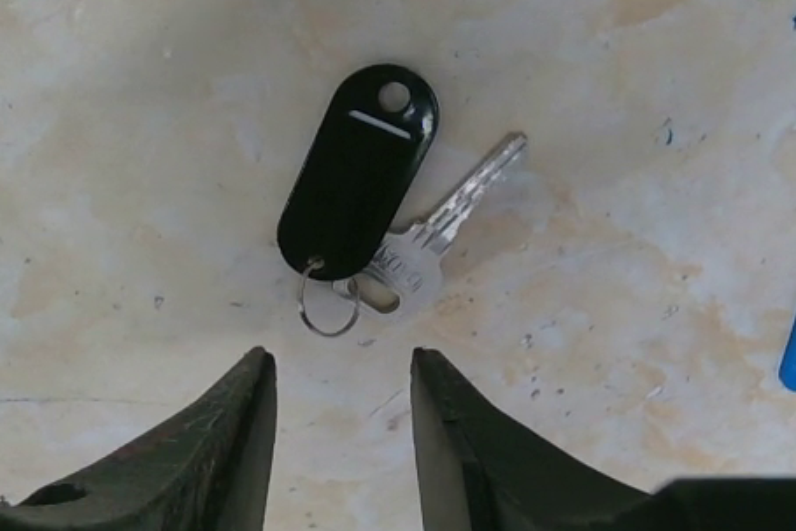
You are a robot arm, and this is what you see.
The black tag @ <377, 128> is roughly 0.8 inches across.
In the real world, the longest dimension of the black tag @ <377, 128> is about 1.8 inches.
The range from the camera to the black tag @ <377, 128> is 5.3 inches.
